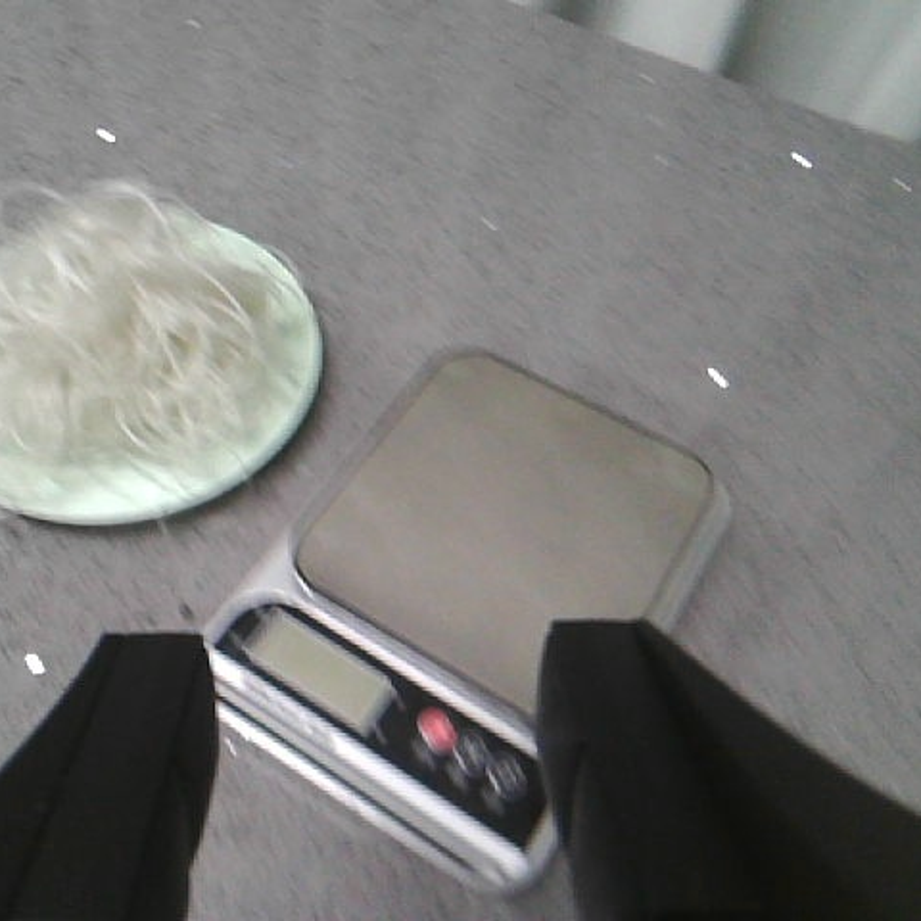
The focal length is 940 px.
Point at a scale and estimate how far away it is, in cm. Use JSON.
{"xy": [503, 509], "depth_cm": 38.5}
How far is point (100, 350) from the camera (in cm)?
38.8
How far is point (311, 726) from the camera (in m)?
0.350
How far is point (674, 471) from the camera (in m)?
0.398
